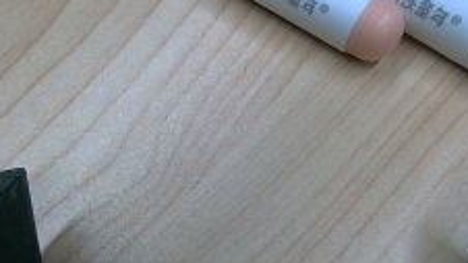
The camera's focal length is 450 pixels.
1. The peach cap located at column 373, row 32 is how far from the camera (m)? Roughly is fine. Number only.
0.11
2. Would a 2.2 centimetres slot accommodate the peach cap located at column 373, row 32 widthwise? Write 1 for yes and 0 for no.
1
